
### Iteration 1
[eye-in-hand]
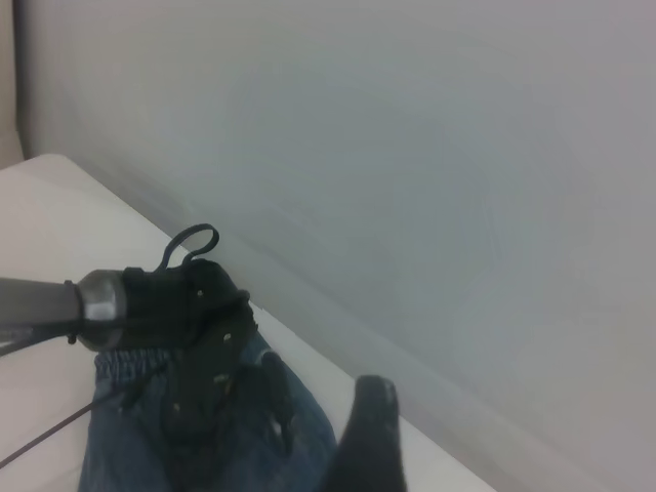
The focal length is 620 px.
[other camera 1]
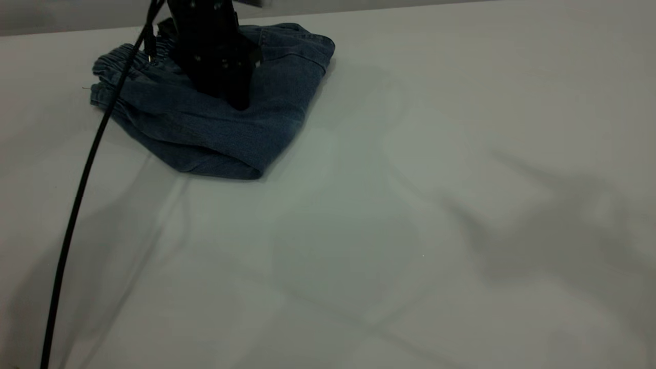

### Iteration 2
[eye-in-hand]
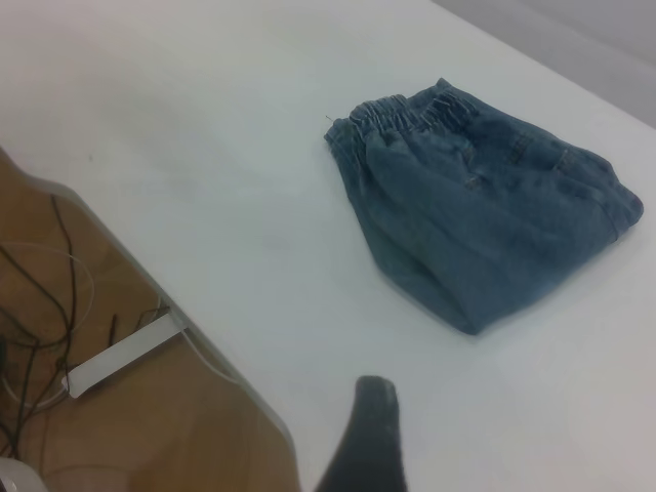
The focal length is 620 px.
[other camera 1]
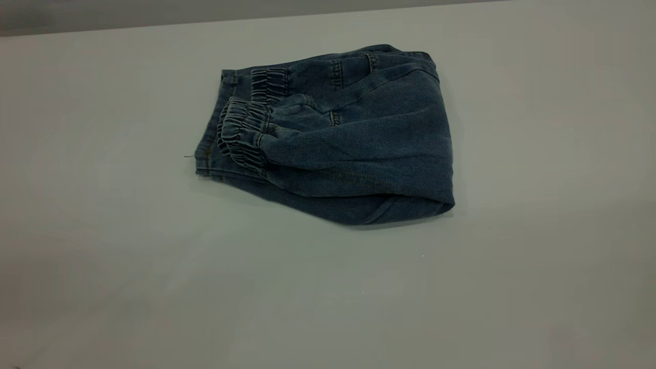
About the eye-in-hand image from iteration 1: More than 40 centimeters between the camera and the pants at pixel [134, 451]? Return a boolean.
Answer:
true
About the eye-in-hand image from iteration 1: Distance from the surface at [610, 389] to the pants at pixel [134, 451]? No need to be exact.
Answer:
51 centimeters
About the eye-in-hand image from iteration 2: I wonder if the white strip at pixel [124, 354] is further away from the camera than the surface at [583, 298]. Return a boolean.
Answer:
true
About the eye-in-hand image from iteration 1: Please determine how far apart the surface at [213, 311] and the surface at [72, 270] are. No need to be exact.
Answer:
35 centimeters
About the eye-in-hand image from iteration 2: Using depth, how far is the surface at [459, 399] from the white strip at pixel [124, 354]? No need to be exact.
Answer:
101 centimeters
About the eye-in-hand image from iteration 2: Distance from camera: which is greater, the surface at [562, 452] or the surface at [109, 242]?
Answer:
the surface at [109, 242]
